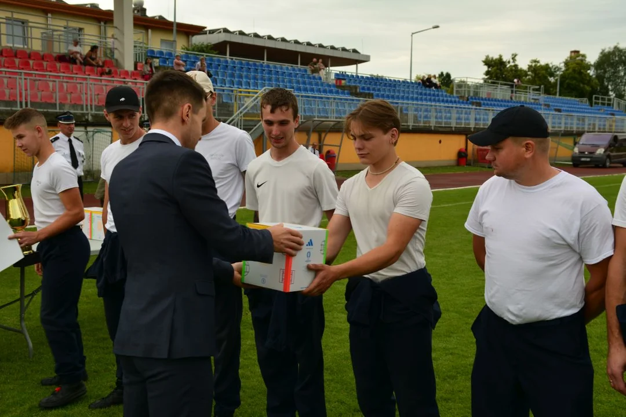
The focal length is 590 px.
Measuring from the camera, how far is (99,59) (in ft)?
70.2

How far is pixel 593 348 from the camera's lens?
5.53m

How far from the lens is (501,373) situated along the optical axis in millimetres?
2812

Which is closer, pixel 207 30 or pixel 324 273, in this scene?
pixel 324 273

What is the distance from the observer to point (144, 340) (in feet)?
8.16

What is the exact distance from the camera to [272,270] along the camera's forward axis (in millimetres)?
3045

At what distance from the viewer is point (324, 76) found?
1315 inches

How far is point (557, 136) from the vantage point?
38.8 m

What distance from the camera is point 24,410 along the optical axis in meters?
4.29

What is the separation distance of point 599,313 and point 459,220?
1068 cm

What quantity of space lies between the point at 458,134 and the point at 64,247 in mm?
29088

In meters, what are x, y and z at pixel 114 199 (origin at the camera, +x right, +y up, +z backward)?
(-0.85, 0.04, -2.53)

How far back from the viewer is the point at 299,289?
120 inches

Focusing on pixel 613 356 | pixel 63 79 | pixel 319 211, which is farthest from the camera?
pixel 63 79

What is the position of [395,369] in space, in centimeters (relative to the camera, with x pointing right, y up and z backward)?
(44, -85, -312)

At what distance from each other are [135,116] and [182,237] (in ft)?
6.71

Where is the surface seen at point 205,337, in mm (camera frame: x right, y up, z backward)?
(-466, -561, -2562)

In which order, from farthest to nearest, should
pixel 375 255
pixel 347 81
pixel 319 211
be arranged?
pixel 347 81 > pixel 319 211 > pixel 375 255

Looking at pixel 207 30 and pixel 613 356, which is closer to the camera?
pixel 613 356

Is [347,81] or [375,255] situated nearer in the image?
[375,255]

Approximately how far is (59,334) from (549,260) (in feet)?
11.3

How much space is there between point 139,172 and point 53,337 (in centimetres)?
249

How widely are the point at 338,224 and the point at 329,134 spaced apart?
71.5ft
